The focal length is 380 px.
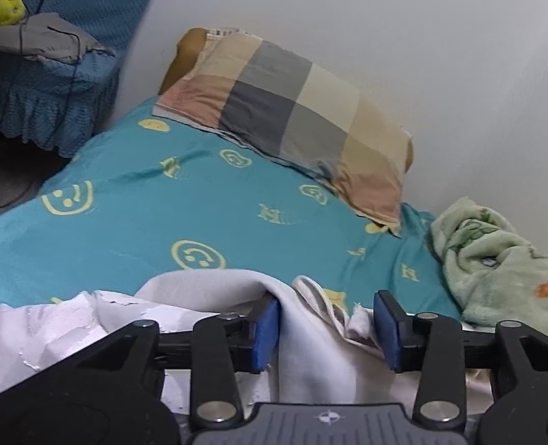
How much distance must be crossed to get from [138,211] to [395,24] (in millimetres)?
1057

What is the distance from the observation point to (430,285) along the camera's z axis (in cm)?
79.0

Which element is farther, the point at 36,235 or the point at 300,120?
the point at 300,120

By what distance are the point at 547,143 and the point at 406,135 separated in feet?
1.617

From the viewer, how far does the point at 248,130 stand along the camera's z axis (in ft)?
3.072

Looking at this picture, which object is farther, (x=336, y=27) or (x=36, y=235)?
(x=336, y=27)

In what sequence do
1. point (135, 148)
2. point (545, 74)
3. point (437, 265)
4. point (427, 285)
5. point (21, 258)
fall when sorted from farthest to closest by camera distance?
point (545, 74)
point (437, 265)
point (427, 285)
point (135, 148)
point (21, 258)

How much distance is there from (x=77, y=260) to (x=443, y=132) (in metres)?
1.312

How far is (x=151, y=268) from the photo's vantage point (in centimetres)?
45.1

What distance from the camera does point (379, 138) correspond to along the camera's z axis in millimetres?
1094

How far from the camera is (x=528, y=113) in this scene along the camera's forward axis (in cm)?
111.2

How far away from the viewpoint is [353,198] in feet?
3.240

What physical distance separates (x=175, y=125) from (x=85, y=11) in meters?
0.632

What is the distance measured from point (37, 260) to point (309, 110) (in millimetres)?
814

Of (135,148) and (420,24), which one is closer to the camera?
(135,148)

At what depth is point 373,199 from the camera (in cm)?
101.1

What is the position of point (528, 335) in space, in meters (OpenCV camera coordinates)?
(0.059, 0.028, 0.073)

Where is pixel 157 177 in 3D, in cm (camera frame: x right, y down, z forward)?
(-19.5, -7.3, 61.4)

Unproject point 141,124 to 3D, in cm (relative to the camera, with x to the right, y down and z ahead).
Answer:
(-29.0, -20.6, 77.1)

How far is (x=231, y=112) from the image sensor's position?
0.930 m

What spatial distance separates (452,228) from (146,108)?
0.829 meters

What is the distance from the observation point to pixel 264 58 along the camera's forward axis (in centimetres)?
100.6

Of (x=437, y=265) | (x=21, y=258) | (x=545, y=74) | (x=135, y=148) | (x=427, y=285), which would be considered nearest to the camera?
(x=21, y=258)
